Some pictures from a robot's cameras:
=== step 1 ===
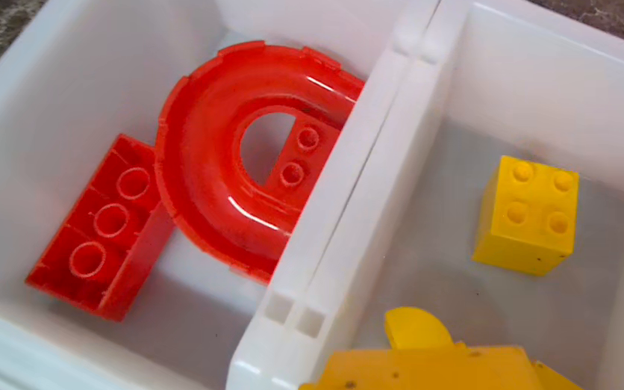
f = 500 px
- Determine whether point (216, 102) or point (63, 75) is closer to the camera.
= point (63, 75)
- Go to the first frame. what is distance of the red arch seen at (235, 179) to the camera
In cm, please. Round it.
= 21
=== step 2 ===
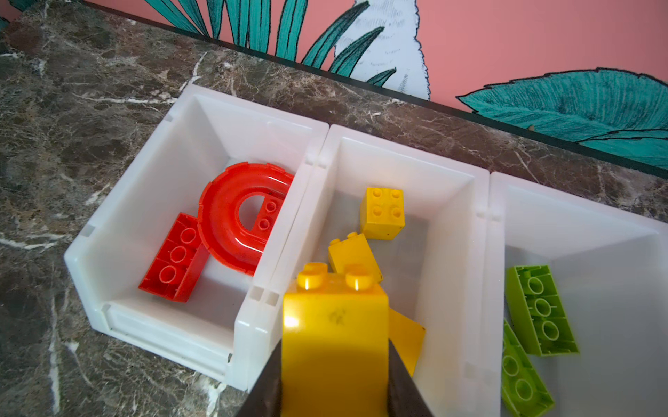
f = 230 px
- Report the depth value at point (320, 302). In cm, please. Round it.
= 7
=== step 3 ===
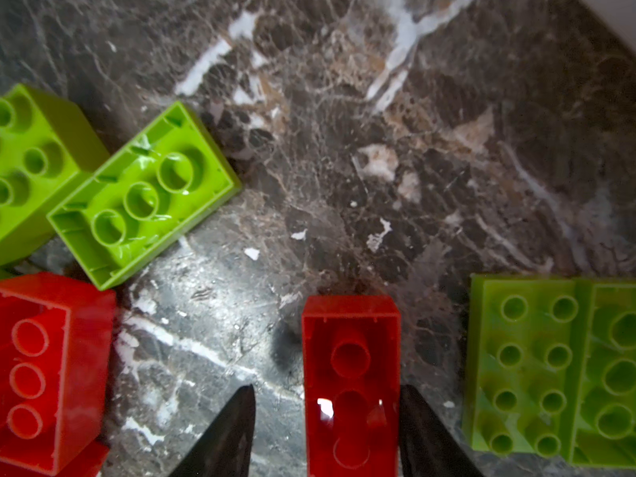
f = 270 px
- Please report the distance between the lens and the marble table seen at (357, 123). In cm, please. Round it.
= 10
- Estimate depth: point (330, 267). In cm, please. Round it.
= 11
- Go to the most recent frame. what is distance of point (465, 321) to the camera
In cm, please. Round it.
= 10
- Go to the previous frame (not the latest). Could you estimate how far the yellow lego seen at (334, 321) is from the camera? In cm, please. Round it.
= 7
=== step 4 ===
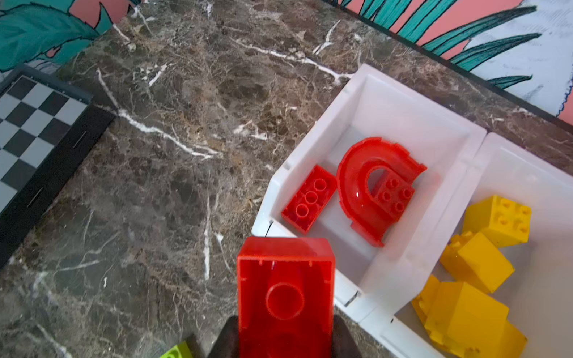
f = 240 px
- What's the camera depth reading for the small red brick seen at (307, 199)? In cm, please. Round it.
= 25
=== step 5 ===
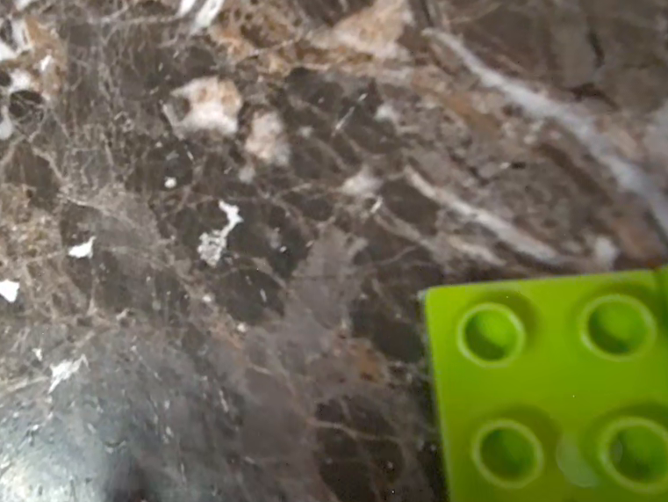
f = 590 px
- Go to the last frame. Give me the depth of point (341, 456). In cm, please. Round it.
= 11
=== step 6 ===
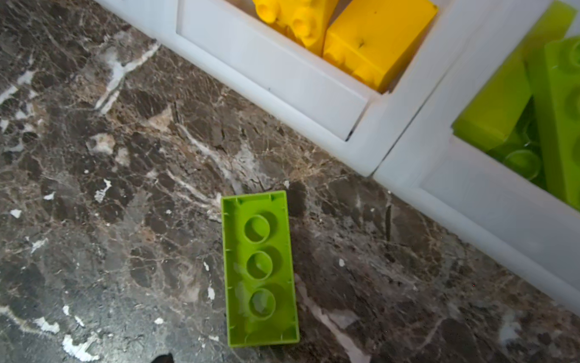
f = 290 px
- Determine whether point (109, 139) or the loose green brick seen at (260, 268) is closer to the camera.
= loose green brick seen at (260, 268)
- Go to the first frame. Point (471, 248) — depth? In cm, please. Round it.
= 21
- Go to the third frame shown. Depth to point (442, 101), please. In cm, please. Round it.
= 10
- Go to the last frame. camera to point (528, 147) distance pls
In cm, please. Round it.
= 13
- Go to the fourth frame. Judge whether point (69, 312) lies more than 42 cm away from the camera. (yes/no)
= no
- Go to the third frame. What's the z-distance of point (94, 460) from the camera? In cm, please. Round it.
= 12
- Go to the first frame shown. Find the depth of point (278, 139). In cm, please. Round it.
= 23
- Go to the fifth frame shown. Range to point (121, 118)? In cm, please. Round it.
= 12
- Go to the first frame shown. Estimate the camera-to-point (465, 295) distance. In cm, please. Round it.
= 21
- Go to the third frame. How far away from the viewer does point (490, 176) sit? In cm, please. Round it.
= 10
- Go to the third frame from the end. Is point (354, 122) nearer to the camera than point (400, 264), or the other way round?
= point (400, 264)
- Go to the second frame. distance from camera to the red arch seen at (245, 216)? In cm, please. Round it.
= 22
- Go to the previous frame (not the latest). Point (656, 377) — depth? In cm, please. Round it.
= 10
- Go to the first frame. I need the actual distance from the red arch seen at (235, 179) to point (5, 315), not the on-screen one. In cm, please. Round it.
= 8
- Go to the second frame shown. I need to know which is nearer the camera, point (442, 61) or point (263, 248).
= point (263, 248)
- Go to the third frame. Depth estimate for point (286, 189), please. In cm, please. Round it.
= 10
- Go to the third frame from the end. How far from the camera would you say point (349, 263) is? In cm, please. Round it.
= 24
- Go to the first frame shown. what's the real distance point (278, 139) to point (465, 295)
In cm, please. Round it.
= 10
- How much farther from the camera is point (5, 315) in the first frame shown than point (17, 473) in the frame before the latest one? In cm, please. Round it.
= 8
